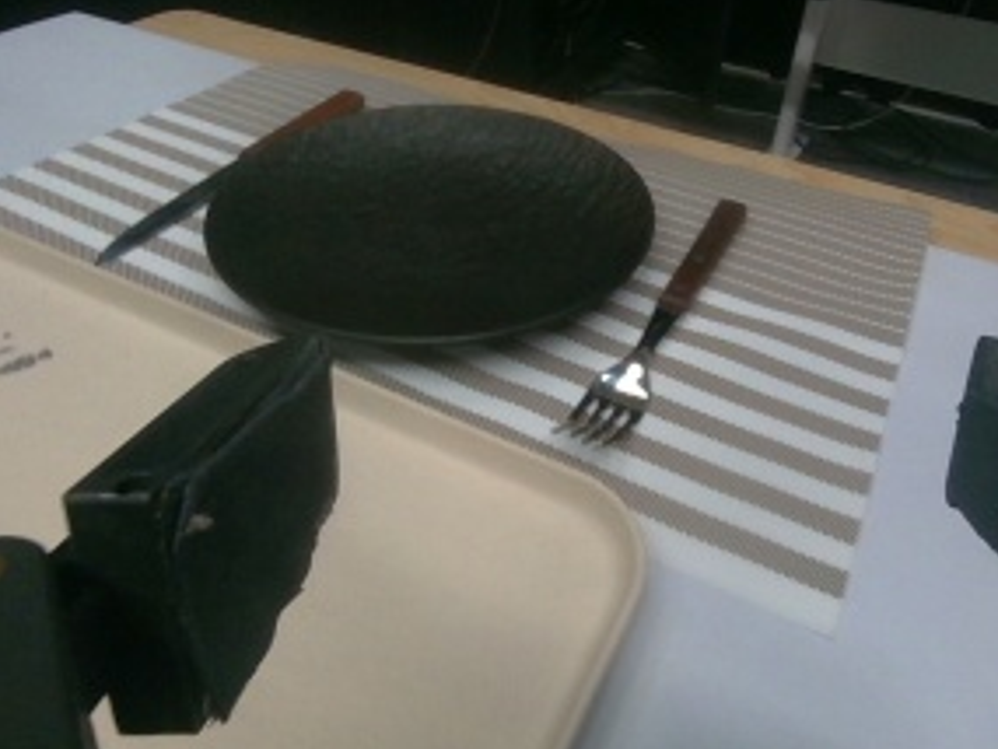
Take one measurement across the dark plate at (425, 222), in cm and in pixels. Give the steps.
Physical span ~ 20.2 cm
Edge pixels: (208, 224), (653, 224)
Apparent span = 653 - 208 = 445 px
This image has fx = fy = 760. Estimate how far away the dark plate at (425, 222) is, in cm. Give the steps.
Depth = focal length * physical span / apparent span = 760 * 20.2 / 445 = 34.5 cm
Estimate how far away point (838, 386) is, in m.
0.31
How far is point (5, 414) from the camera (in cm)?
27.5
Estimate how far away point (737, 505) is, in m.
0.27
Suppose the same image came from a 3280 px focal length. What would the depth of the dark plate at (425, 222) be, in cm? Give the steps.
Depth = focal length * physical span / apparent span = 3280 * 20.2 / 445 = 148.9 cm
